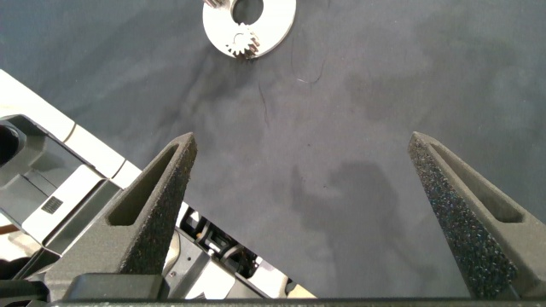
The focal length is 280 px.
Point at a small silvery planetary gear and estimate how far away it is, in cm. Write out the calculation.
Location: (243, 45)
Opposite edges: (235, 57), (252, 31)
Apparent size = √((252 - 235)² + (57 - 31)²) = 31 px
Real size ≈ 4.1 cm
Distance = focal length × real size / apparent size = 280 × 4.1 / 31 = 37.0 cm
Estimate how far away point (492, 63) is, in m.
0.31
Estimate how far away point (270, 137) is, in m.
0.38
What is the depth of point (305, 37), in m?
0.37
